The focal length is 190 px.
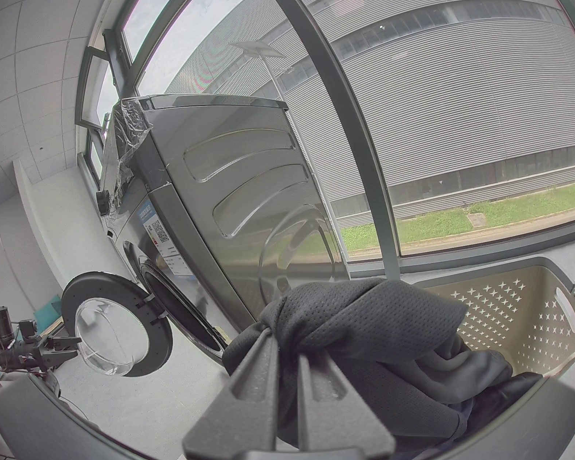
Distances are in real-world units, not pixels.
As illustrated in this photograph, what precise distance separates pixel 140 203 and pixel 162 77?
153.3 centimetres

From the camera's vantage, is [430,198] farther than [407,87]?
Yes

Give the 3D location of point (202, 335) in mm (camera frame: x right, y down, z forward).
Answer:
(-266, 336, 518)

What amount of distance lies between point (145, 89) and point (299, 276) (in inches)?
76.24

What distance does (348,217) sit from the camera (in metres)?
0.924

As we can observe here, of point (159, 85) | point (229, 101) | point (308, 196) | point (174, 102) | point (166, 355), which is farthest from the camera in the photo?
point (159, 85)

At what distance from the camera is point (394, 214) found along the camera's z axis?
0.828m

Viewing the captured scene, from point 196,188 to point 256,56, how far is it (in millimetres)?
893

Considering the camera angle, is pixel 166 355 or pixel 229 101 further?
pixel 166 355

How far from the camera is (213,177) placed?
24.1 cm

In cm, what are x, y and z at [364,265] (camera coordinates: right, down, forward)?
(42.0, 19.5, 97.8)

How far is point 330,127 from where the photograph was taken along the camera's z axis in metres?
0.737

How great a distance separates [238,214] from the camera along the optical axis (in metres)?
0.266

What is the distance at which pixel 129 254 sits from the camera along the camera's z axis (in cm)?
43.2

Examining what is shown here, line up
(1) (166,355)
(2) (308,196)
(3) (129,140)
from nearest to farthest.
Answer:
(3) (129,140), (2) (308,196), (1) (166,355)

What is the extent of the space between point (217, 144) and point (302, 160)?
257 millimetres

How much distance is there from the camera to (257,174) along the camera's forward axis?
314 millimetres

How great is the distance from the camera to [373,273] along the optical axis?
928 mm

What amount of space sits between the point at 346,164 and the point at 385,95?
1.100ft

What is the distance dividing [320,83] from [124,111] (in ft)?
2.502

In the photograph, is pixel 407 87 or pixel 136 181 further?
pixel 407 87

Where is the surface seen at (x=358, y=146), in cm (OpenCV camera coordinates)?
(25.6, -29.7, 61.8)

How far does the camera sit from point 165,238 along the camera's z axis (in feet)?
0.654
